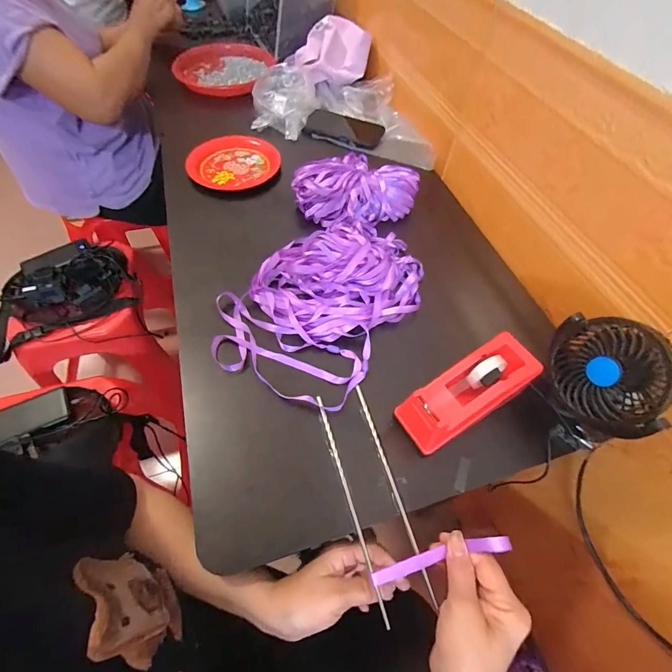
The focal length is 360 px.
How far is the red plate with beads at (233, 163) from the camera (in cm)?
67.7
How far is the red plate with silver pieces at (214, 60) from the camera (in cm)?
87.9
